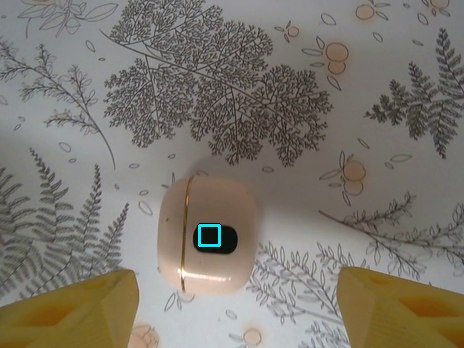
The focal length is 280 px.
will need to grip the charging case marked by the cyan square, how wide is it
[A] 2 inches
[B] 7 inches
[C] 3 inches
A
